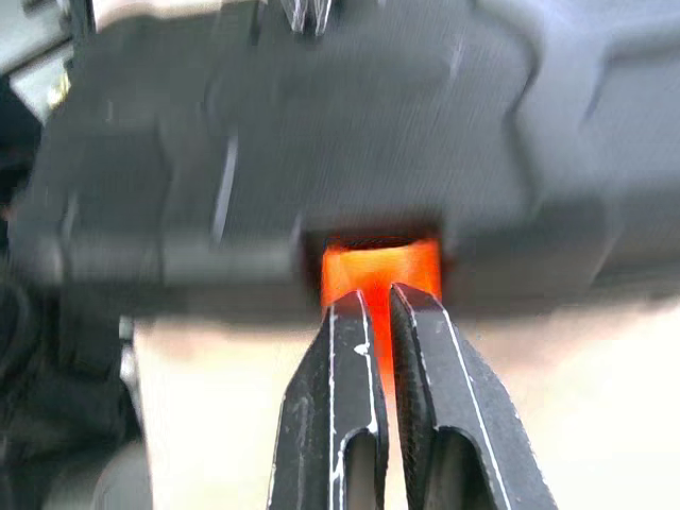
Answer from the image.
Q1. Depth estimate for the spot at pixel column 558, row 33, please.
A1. 129 mm, roughly.

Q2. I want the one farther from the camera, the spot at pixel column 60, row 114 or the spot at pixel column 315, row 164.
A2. I'd go with the spot at pixel column 60, row 114.

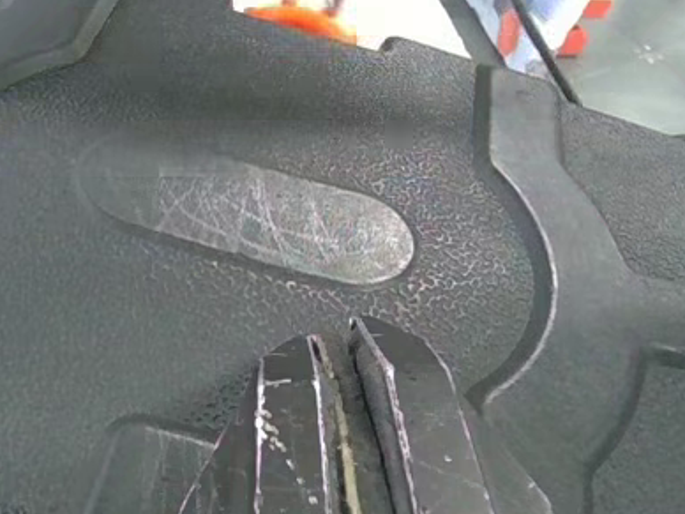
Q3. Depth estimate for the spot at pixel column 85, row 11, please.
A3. 142 mm, roughly.

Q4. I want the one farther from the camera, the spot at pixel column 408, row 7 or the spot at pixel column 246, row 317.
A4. I'd go with the spot at pixel column 408, row 7.

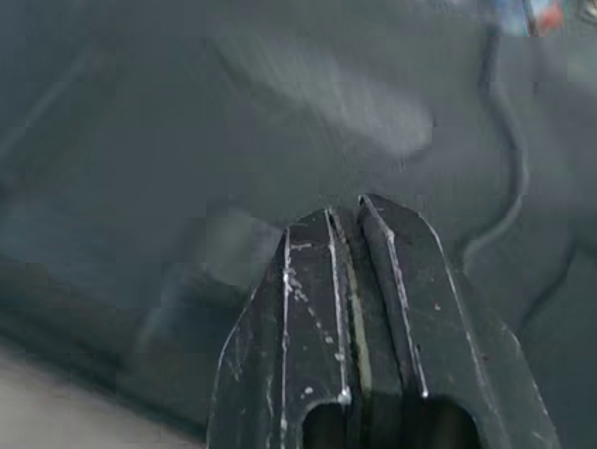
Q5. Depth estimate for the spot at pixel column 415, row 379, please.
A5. 55 mm, roughly.

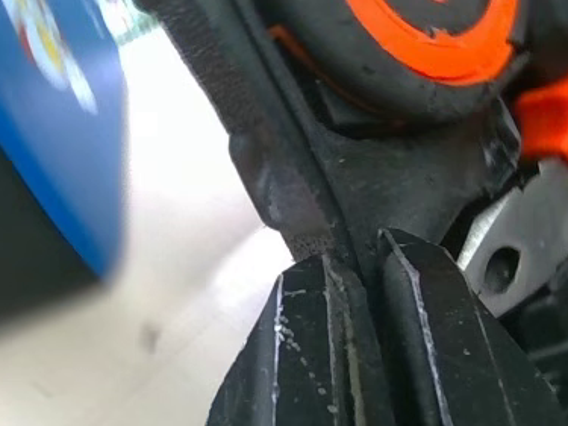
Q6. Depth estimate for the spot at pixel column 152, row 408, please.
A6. 205 mm, roughly.

